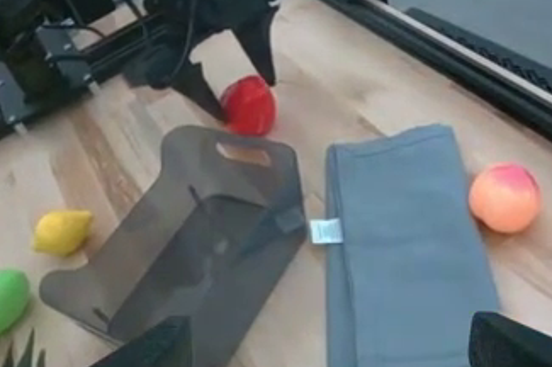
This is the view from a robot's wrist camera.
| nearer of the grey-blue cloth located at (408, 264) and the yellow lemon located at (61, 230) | the grey-blue cloth |
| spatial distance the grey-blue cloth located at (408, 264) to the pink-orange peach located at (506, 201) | 85 millimeters |
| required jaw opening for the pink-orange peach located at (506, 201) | 53 millimeters |
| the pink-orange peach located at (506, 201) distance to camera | 405 millimeters |
